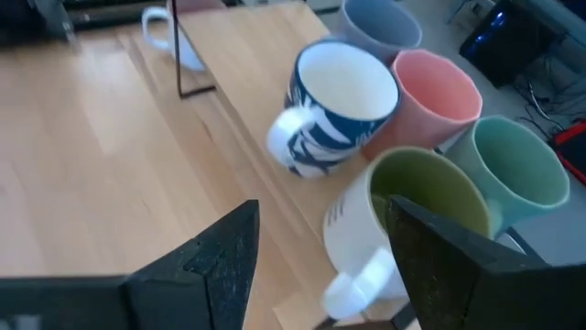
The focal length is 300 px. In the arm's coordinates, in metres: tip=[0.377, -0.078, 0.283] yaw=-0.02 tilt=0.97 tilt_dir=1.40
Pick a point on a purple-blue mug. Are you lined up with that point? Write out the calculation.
Purple-blue mug: pixel (380, 22)
Spot straight below the gripper: (248, 318)
Error right in the image ≈ 0.096 m
Error up in the image ≈ 0.255 m
Image right, in the arm's axes = (cos(yaw), sin(yaw)) = (cos(-0.02), sin(-0.02)) = (1.000, -0.020)
Image up, in the arm's axes = (-sin(yaw), cos(yaw)) = (0.020, 1.000)
Move = error right × image right + error up × image up = 0.096 × (1.000, -0.020) + 0.255 × (0.020, 1.000) = (0.101, 0.253) m
New position = tip + move = (0.377, -0.078) + (0.101, 0.253) = (0.478, 0.175) m
Distance to move = √(0.101² + 0.253²) = 0.272 m
Lined up (within 0.02 m)? 0.272 ≥ 0.02, so no
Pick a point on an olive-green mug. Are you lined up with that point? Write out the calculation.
Olive-green mug: pixel (441, 191)
Spot straight below the gripper: (248, 318)
Error right in the image ≈ 0.127 m
Error up in the image ≈ 0.070 m
Image right, in the arm's axes = (cos(yaw), sin(yaw)) = (cos(-0.02), sin(-0.02)) = (1.000, -0.020)
Image up, in the arm's axes = (-sin(yaw), cos(yaw)) = (0.020, 1.000)
Move = error right × image right + error up × image up = 0.127 × (1.000, -0.020) + 0.070 × (0.020, 1.000) = (0.128, 0.067) m
New position = tip + move = (0.377, -0.078) + (0.128, 0.067) = (0.505, -0.011) m
Distance to move = √(0.128² + 0.067²) = 0.144 m
Lined up (within 0.02 m)? 0.144 ≥ 0.02, so no
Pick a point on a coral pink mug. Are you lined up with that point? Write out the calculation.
Coral pink mug: pixel (435, 92)
Spot straight below the gripper: (248, 318)
Error right in the image ≈ 0.146 m
Error up in the image ≈ 0.175 m
Image right, in the arm's axes = (cos(yaw), sin(yaw)) = (cos(-0.02), sin(-0.02)) = (1.000, -0.020)
Image up, in the arm's axes = (-sin(yaw), cos(yaw)) = (0.020, 1.000)
Move = error right × image right + error up × image up = 0.146 × (1.000, -0.020) + 0.175 × (0.020, 1.000) = (0.149, 0.172) m
New position = tip + move = (0.377, -0.078) + (0.149, 0.172) = (0.526, 0.094) m
Distance to move = √(0.149² + 0.172²) = 0.228 m
Lined up (within 0.02 m)? 0.228 ≥ 0.02, so no
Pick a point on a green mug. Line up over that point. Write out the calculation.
Green mug: pixel (513, 170)
Spot straight below the gripper: (248, 318)
Error right in the image ≈ 0.206 m
Error up in the image ≈ 0.099 m
Image right, in the arm's axes = (cos(yaw), sin(yaw)) = (cos(-0.02), sin(-0.02)) = (1.000, -0.020)
Image up, in the arm's axes = (-sin(yaw), cos(yaw)) = (0.020, 1.000)
Move = error right × image right + error up × image up = 0.206 × (1.000, -0.020) + 0.099 × (0.020, 1.000) = (0.208, 0.095) m
New position = tip + move = (0.377, -0.078) + (0.208, 0.095) = (0.585, 0.017) m
Distance to move = √(0.208² + 0.095²) = 0.229 m
Lined up already (within 0.02 m)? 0.229 ≥ 0.02, so no
